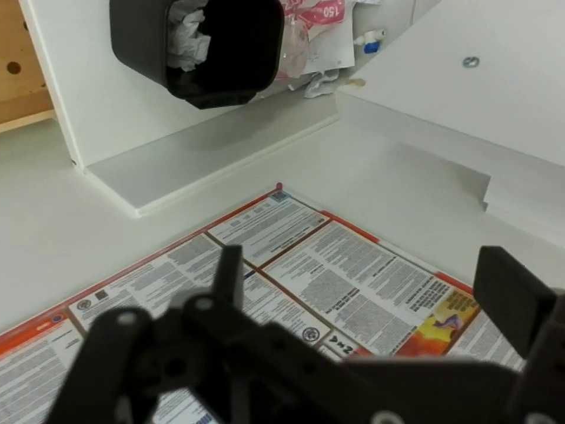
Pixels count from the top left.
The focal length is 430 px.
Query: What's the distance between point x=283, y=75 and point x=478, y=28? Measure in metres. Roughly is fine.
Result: 0.51 m
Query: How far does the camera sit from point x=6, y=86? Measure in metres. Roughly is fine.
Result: 0.69 m
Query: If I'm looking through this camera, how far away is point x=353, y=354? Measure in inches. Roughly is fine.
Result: 16 in
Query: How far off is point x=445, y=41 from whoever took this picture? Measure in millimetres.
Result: 240 mm
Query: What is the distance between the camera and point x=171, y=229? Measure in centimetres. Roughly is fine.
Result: 55 cm
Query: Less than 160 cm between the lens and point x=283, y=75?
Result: Yes
